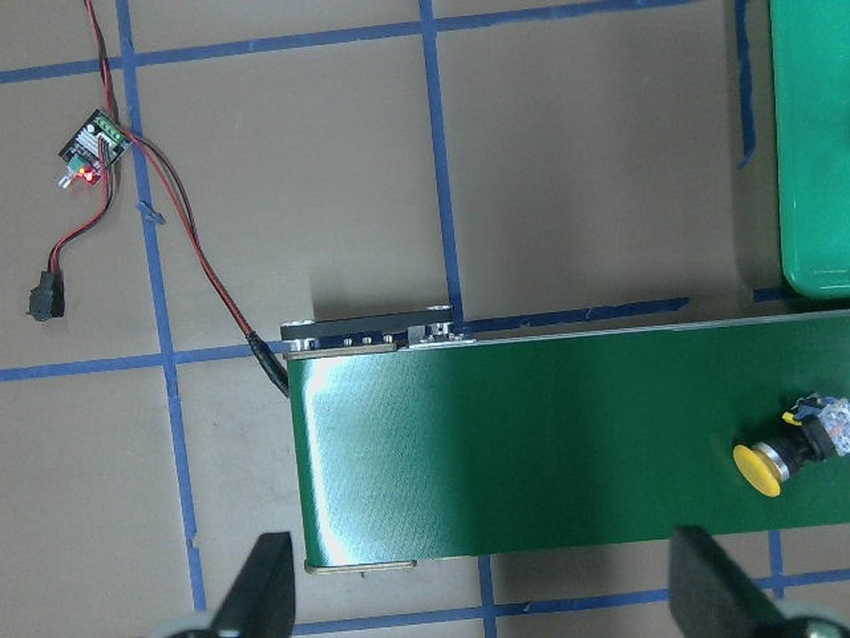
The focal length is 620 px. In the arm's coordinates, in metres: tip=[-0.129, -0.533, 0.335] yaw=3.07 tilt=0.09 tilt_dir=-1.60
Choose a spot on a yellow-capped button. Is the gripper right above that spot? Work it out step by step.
Yellow-capped button: pixel (757, 468)
Where the gripper would land: (451, 395)
Gap right in the image ≈ 0.206 m
Gap up in the image ≈ -0.051 m
Image right, in the arm's axes = (cos(yaw), sin(yaw)) = (cos(3.07), sin(3.07)) = (-0.997, 0.072)
Image up, in the arm's axes = (-sin(yaw), cos(yaw)) = (-0.072, -0.997)
Move = gap right * image right + gap up * image up = 0.206 * (-0.997, 0.072) + (-0.051) * (-0.072, -0.997) = (-0.202, 0.066) m
Target = tip + move = (-0.129, -0.533) + (-0.202, 0.066) = (-0.331, -0.467) m
Distance to move = sqrt((-0.202)^2 + 0.066^2) = 0.213 m
Lined up (within 0.02 m)? 0.213 >= 0.02, so no
